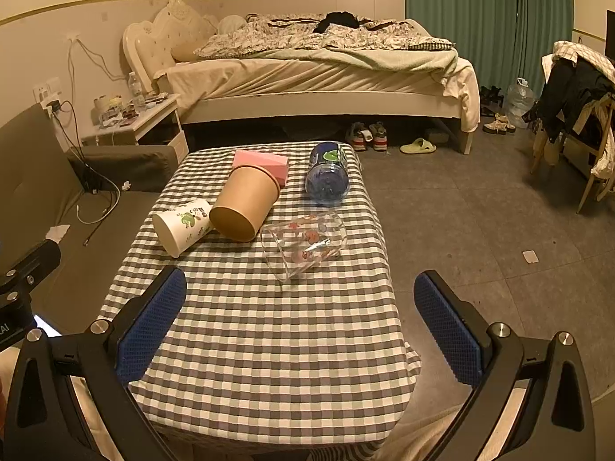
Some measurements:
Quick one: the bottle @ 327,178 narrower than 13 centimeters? Yes.
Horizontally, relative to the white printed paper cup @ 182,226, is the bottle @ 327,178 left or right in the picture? right
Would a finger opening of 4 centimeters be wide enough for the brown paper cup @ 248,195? No.
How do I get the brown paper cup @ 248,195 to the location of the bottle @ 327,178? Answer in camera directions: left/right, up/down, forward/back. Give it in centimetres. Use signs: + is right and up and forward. 11.4, 2.7, 5.7
